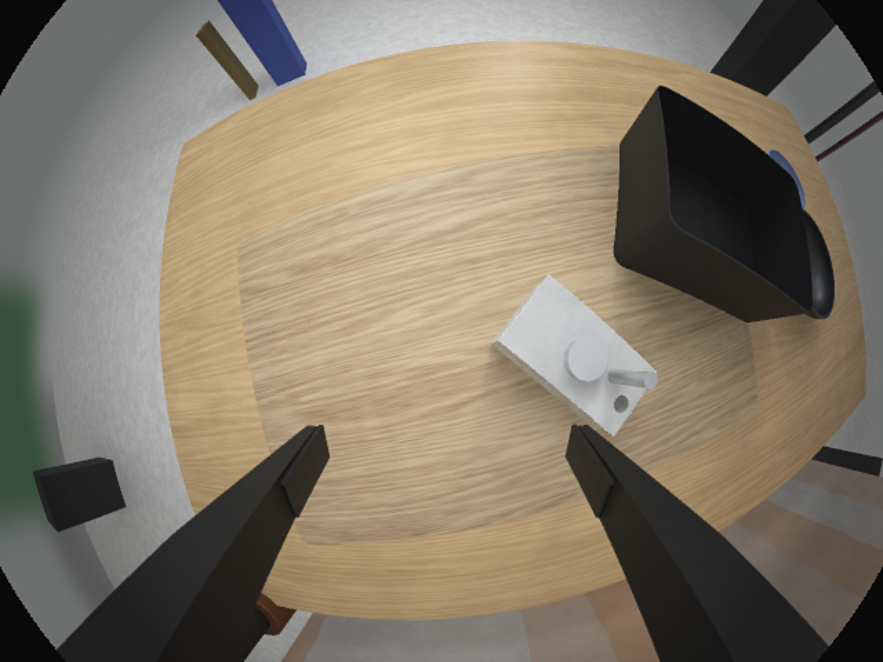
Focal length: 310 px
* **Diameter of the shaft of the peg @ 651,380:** 11 millimetres
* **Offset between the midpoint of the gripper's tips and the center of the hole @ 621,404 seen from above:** 131 millimetres
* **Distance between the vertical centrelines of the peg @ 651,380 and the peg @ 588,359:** 30 millimetres
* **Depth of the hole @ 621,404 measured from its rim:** 10 millimetres
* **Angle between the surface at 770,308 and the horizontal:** 90°
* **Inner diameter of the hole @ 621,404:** 14 millimetres
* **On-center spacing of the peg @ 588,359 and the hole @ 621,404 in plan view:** 51 millimetres
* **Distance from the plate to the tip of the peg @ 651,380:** 54 millimetres
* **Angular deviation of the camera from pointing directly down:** 6°
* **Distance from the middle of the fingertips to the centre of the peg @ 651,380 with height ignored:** 124 millimetres
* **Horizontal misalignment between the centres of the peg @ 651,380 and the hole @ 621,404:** 24 millimetres
